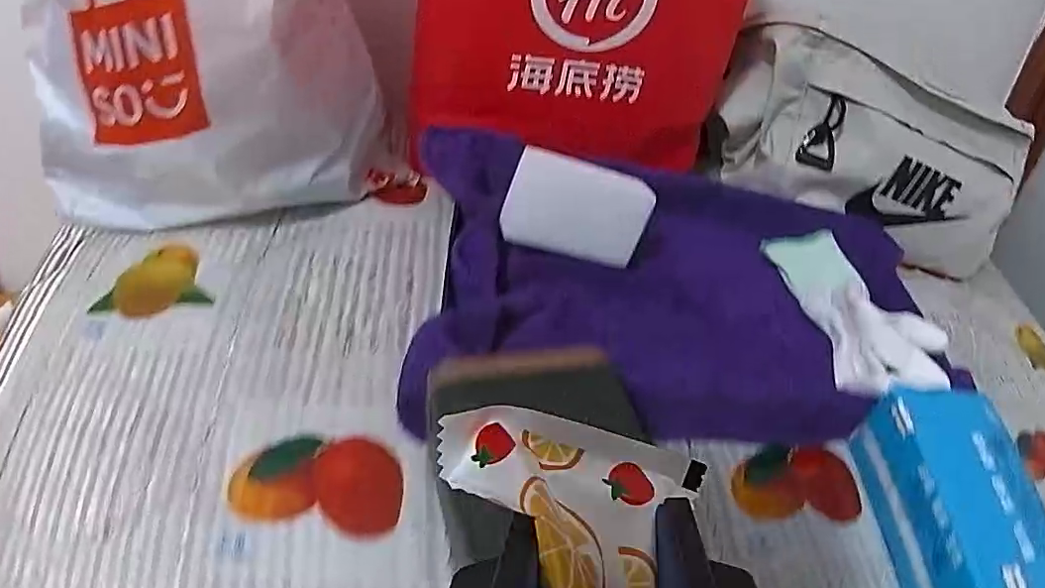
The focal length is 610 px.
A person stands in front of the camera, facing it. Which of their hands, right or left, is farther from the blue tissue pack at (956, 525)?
Right.
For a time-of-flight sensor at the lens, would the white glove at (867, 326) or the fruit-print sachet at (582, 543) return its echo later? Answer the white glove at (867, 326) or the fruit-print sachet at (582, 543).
The white glove.
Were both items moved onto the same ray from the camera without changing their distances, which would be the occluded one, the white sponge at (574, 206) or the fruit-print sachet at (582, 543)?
The white sponge.
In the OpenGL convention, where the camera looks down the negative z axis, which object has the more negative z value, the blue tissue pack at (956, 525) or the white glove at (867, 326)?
The white glove.
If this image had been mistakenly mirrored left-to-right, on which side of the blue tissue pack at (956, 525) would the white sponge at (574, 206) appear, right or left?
Right.
